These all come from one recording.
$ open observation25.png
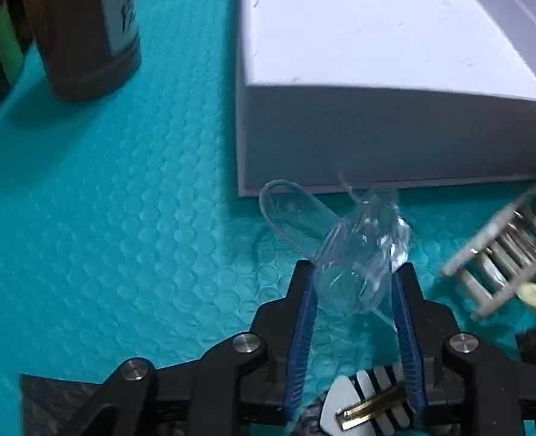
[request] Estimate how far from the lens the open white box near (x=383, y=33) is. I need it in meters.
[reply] Roughly 0.214 metres.
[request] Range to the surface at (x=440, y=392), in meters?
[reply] 0.063 metres, roughly.
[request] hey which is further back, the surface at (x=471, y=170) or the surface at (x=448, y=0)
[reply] the surface at (x=448, y=0)
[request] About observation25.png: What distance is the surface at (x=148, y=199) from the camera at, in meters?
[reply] 0.148 metres.
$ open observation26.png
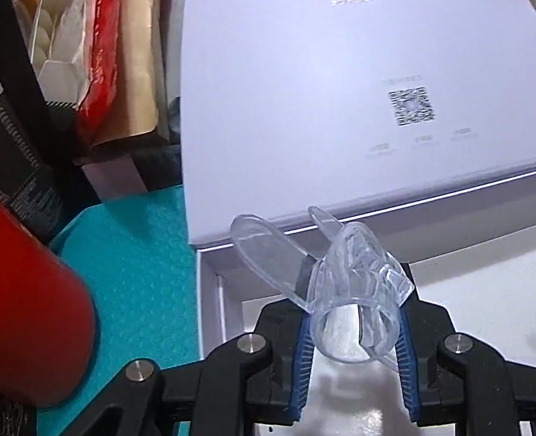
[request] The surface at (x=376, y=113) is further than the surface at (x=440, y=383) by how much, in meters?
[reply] About 0.092 metres further away.
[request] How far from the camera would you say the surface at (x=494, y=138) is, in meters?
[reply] Around 0.148 metres.
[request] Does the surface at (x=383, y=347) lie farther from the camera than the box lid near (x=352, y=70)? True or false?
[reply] False
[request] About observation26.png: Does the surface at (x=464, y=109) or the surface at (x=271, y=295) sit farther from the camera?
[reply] The surface at (x=271, y=295) lies farther out.
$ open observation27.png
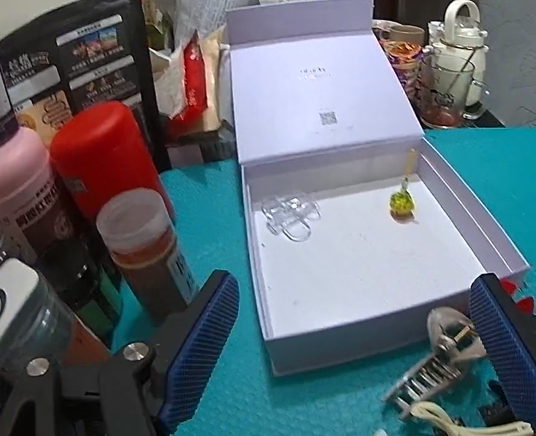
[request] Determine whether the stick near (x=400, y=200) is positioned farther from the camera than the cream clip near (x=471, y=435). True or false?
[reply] True
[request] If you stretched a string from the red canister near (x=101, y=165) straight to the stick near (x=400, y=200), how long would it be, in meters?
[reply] Straight line: 0.310 metres.
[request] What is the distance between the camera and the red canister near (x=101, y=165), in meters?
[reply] It's roughly 0.331 metres from the lens.
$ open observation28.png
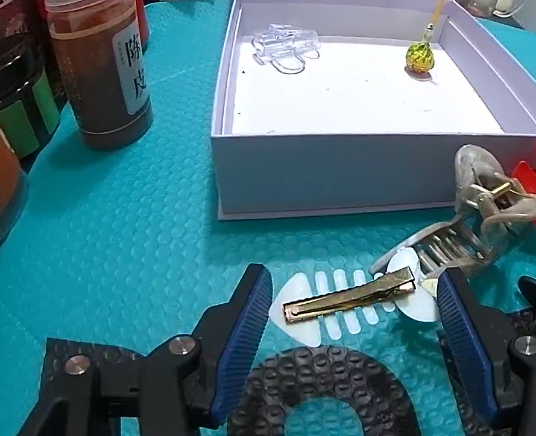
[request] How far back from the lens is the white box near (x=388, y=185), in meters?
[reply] Somewhere near 0.189 metres.
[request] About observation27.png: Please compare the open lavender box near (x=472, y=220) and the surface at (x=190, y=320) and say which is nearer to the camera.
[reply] The surface at (x=190, y=320), it seems.
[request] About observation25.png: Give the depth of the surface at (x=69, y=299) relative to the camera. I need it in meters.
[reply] 0.126 metres, roughly.
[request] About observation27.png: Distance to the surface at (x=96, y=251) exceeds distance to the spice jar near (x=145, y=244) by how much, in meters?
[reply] Just about 0.115 metres.
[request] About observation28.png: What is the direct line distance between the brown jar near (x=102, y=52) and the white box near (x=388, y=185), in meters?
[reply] Around 0.182 metres, point to point.
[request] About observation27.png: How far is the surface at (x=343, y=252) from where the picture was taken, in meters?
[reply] 0.368 metres or so.
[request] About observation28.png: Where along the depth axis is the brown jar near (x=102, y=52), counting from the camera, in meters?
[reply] Somewhere near 0.187 metres.
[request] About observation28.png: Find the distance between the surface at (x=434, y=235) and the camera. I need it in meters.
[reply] Close to 0.169 metres.
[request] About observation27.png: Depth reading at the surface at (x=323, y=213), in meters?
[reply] Roughly 0.415 metres.
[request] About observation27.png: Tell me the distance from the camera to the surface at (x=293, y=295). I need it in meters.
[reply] Depth: 0.339 metres.
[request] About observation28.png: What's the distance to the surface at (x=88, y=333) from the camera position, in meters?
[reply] Close to 0.166 metres.
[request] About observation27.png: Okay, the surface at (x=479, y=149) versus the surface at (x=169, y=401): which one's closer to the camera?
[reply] The surface at (x=169, y=401) sits closer.
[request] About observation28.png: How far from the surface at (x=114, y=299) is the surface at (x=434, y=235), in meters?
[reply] My estimate is 0.165 metres.
